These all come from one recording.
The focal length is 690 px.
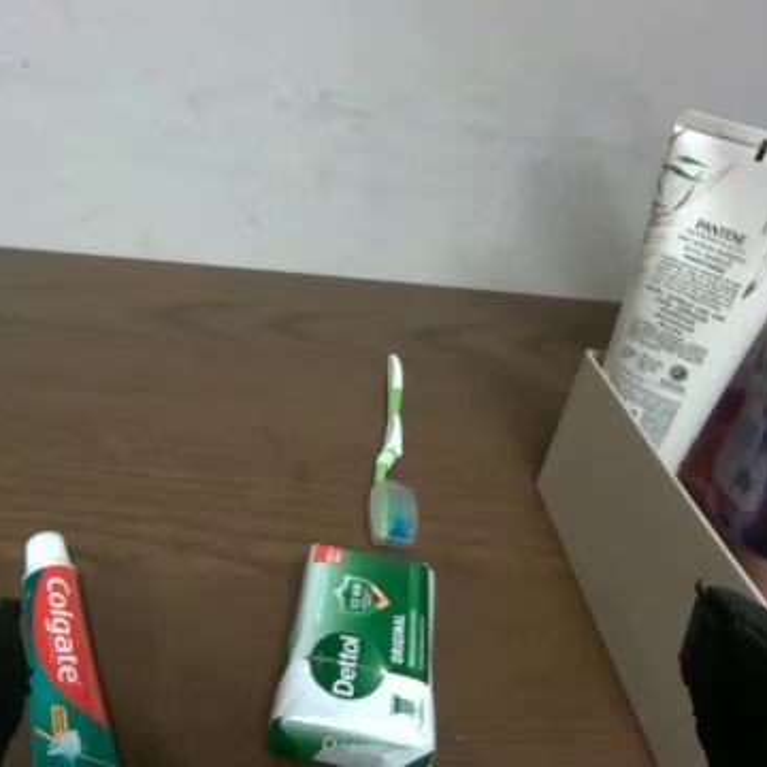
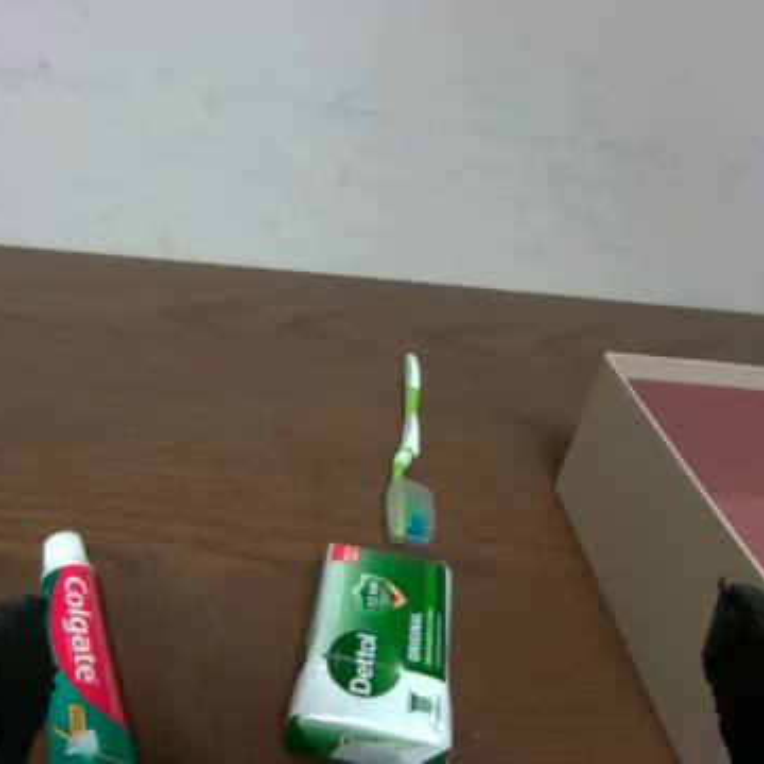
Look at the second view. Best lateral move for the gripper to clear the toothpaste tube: right.
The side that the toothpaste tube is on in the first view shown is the left.
